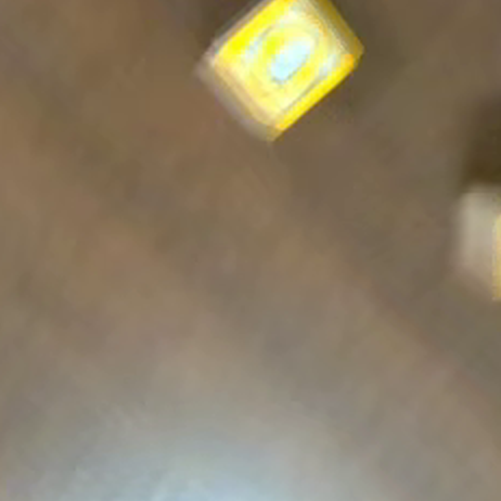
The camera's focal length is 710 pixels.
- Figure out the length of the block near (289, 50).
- Roughly 4.7 cm at its longest.
